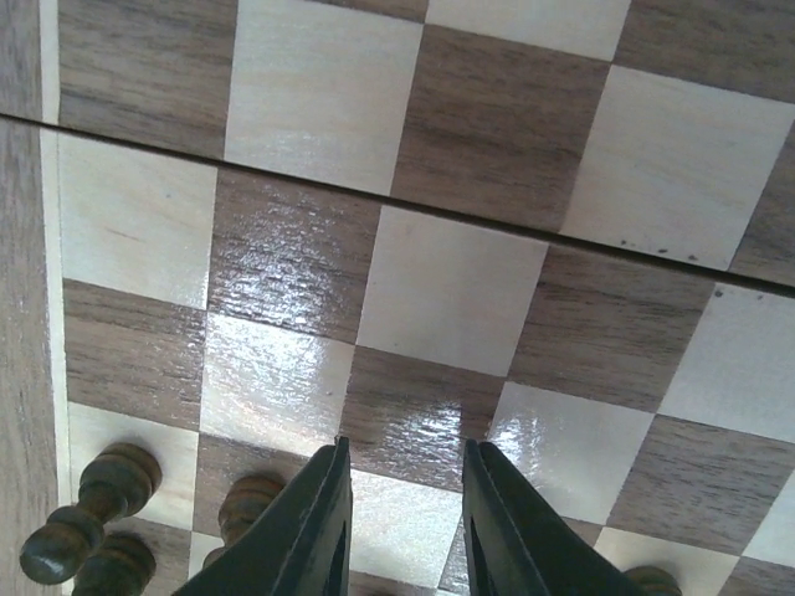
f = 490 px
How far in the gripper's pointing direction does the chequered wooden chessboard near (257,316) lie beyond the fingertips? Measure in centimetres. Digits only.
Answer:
1.4
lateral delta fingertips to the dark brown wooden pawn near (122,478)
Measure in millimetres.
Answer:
61 left
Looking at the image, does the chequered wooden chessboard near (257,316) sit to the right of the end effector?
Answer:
no
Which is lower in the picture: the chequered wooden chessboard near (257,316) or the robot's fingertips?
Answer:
the robot's fingertips
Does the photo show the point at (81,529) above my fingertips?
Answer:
no
